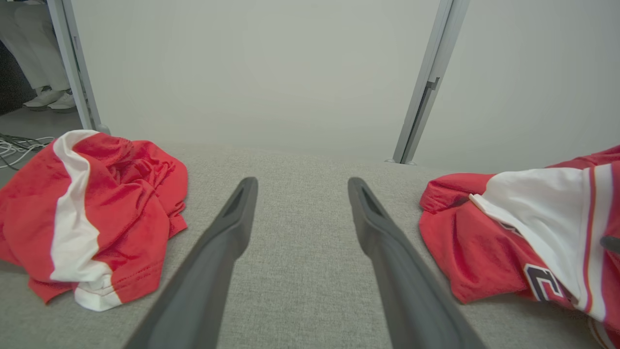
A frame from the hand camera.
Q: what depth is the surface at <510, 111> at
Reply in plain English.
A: Along the camera's viewing axis, the surface at <510, 111> is 672 mm out.
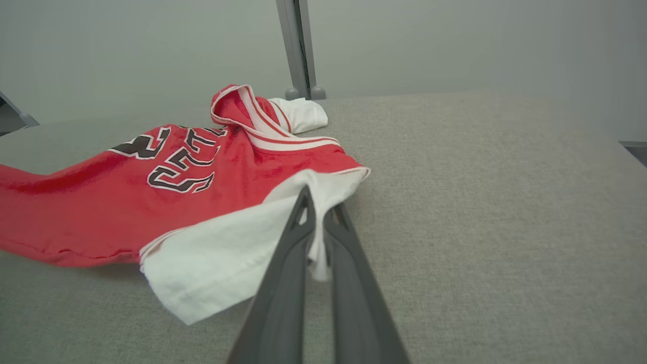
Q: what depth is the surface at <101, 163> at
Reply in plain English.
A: Along the camera's viewing axis, the surface at <101, 163> is 237 mm out.
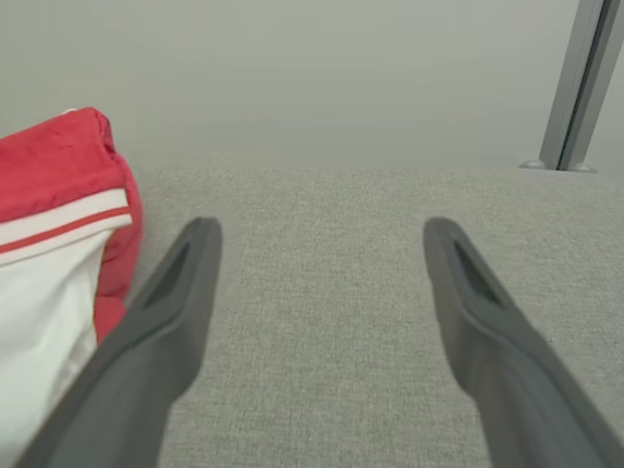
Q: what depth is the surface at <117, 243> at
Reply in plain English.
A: Along the camera's viewing axis, the surface at <117, 243> is 260 mm out.
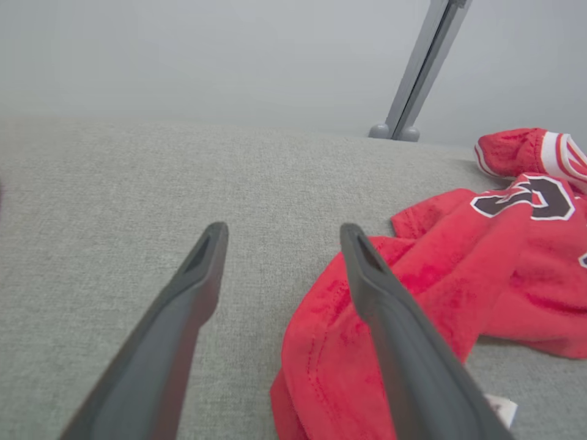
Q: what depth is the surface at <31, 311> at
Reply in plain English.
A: Along the camera's viewing axis, the surface at <31, 311> is 158 mm out.
